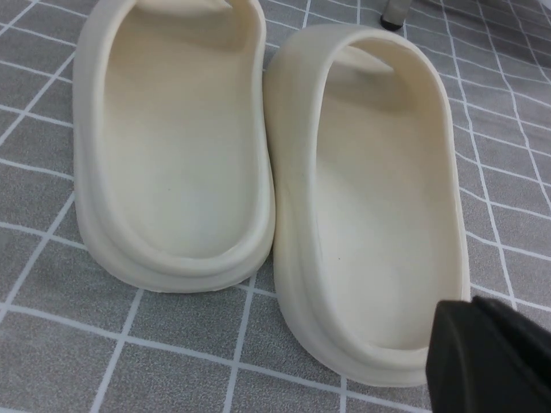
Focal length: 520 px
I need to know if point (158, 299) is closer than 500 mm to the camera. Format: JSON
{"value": true}

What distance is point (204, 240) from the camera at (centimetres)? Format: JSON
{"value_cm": 23.4}

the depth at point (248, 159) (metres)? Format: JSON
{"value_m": 0.263}

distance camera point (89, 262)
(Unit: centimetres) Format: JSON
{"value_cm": 22.9}

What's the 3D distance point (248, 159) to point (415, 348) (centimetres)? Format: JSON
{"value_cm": 11.9}

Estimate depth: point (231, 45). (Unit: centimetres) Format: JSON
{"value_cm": 30.9}

